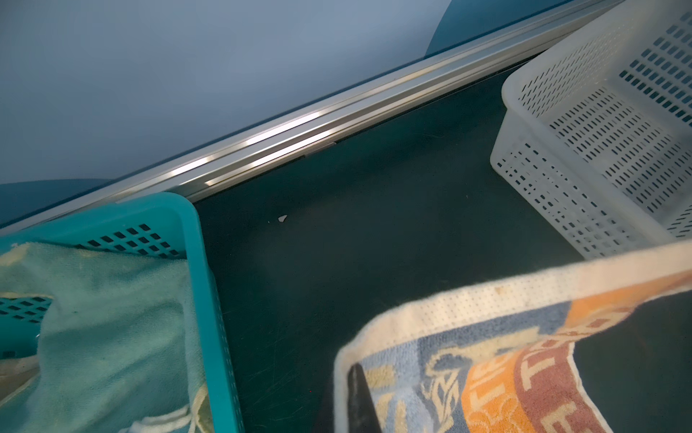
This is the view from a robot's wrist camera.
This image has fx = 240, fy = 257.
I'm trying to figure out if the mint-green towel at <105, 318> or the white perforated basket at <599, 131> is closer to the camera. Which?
mint-green towel
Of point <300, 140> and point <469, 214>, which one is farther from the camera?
point <469, 214>
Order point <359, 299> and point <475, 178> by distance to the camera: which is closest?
point <359, 299>
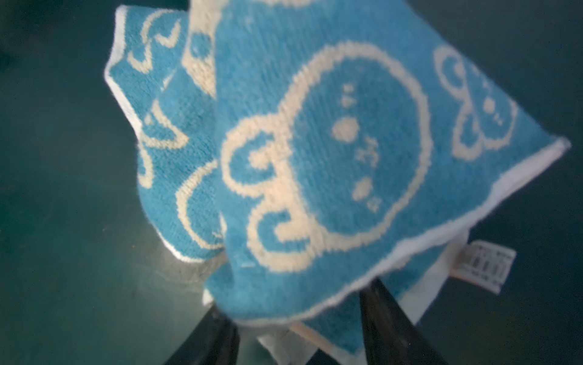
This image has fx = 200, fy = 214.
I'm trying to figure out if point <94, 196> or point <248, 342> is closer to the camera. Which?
point <248, 342>
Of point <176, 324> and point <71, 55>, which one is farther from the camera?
point <71, 55>
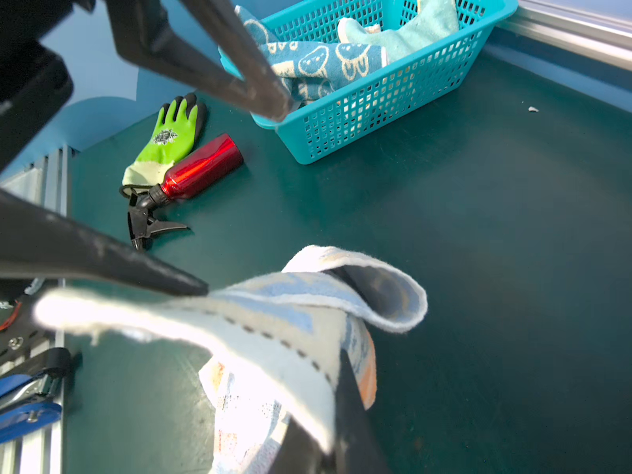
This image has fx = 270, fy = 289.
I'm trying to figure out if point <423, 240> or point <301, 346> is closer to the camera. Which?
point <301, 346>
